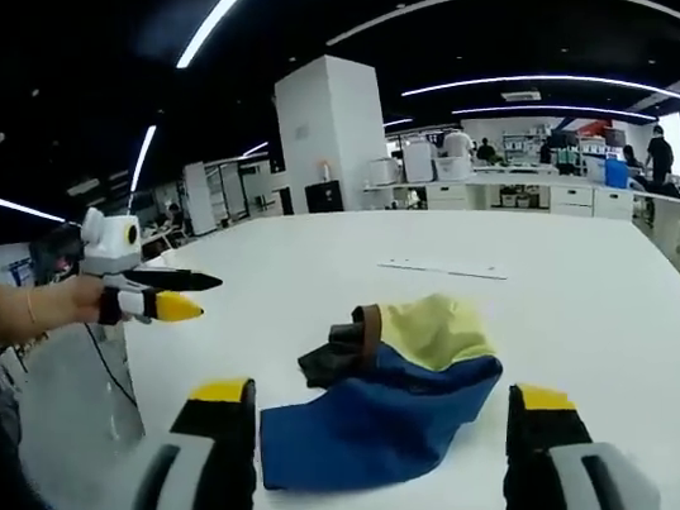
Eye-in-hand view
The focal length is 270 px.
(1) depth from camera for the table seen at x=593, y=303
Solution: 0.277 m
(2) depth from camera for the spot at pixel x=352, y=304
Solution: 0.468 m
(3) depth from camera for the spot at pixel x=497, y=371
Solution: 0.183 m
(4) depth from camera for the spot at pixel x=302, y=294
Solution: 0.553 m
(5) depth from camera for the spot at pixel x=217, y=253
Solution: 1.118 m
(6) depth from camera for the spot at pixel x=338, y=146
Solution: 2.710 m
